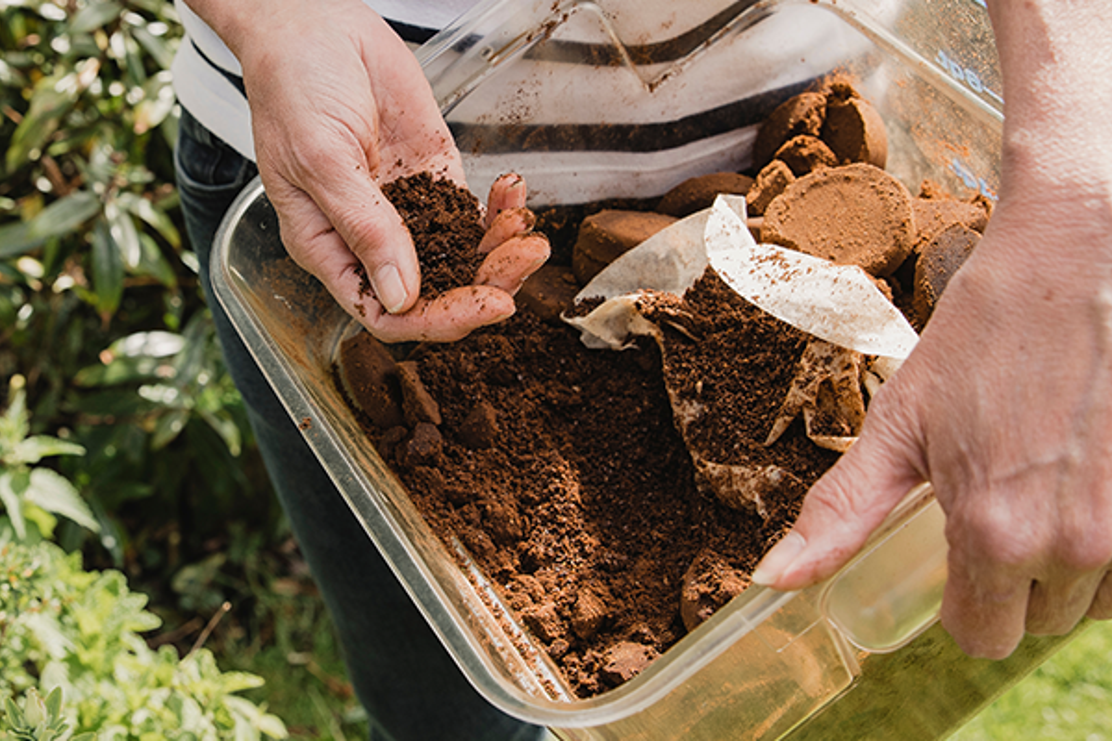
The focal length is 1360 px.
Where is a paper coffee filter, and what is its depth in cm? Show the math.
Pixel: (749, 278)
Edge pixels: (603, 271), (907, 321)
Size in pixels = sqrt((907 - 603)^2 + (321 - 271)^2) = 308 px
True size: about 11.5 cm
Distance from the camera = focal length * true size / size in pixels = 1360 * 11.5 / 308 = 50.8 cm
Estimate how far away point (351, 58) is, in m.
0.554
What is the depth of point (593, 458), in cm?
53.9
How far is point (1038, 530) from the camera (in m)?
0.389
